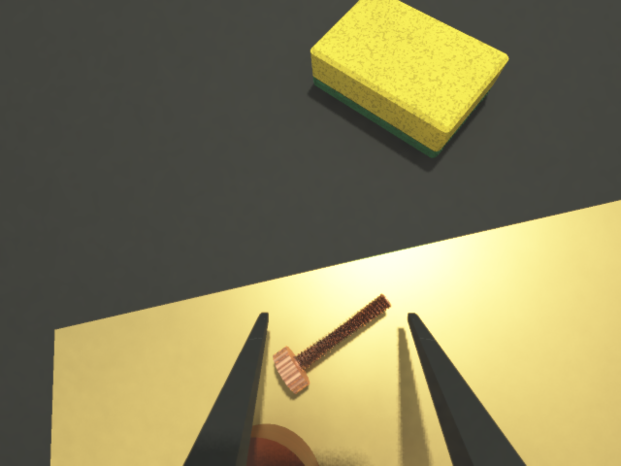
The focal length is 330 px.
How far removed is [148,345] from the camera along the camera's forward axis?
0.543ft

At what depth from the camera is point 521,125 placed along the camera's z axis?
18.5 centimetres

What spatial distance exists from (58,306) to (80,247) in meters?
0.033

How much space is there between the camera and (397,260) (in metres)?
0.168

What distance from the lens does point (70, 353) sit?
167mm

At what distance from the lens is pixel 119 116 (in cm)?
21.2

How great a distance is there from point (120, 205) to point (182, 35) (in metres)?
0.128

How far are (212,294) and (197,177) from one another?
0.230 ft

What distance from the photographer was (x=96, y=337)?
16.9cm

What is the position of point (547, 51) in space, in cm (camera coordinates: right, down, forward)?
(14.3, -10.9, 19.9)

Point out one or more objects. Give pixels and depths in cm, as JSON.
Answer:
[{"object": "bolt", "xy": [299, 363], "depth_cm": 14.5}, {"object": "sponge", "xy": [406, 71], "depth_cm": 17.0}]

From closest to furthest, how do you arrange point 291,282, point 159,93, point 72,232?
point 291,282 → point 72,232 → point 159,93

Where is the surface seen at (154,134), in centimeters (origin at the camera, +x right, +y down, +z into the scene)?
(-9.7, -6.1, 20.5)

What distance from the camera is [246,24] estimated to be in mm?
226

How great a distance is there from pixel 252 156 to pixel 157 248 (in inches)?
2.93

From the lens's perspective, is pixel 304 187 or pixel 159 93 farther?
pixel 159 93

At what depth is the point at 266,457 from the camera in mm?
127

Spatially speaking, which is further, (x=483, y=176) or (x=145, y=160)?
(x=145, y=160)
